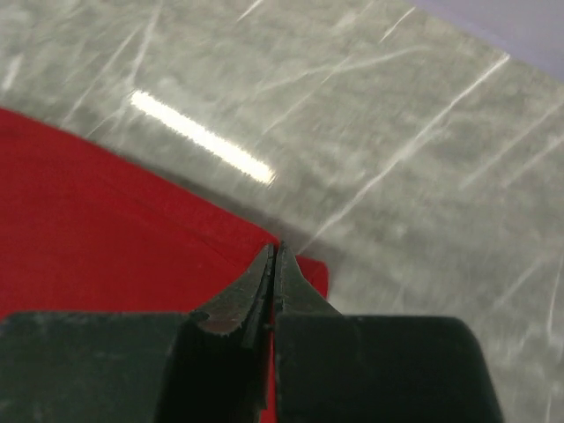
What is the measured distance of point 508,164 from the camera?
0.731ft

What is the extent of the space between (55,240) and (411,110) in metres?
0.28

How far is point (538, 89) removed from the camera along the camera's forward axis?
0.22 m

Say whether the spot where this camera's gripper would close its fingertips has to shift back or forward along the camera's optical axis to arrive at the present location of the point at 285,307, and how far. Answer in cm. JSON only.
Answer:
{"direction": "back", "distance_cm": 6.8}

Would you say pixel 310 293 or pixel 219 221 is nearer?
pixel 310 293

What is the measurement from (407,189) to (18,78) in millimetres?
306

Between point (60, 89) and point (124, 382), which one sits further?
point (60, 89)

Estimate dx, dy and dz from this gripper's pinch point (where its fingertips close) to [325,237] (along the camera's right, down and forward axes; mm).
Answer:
(30, 1, 89)

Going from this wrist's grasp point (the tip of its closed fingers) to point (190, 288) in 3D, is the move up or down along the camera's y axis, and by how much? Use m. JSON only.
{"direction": "down", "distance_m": 0.039}

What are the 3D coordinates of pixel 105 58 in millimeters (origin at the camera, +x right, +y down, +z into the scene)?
(-138, -114, 258)

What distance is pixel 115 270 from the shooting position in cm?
25.8

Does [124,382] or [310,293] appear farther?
[310,293]

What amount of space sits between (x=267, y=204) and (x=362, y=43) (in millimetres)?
127

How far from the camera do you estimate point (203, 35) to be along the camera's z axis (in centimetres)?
24.8

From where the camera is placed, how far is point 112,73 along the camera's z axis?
0.26 m

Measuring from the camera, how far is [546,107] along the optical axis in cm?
21.9

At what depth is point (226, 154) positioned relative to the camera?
0.809ft

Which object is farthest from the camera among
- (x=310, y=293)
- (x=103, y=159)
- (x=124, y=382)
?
(x=103, y=159)

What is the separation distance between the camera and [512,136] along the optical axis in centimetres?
22.2

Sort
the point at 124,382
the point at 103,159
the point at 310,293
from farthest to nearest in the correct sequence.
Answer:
1. the point at 103,159
2. the point at 310,293
3. the point at 124,382

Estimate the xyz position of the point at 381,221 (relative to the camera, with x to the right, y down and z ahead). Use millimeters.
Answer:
(62, 8, 233)

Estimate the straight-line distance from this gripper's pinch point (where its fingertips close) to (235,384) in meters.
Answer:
0.09

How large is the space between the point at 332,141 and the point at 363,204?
4.7 centimetres

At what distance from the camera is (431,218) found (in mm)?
229

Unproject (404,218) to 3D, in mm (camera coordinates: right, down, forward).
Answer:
(77, 6, 232)

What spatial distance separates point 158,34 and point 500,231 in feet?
0.90

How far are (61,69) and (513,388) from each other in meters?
0.39
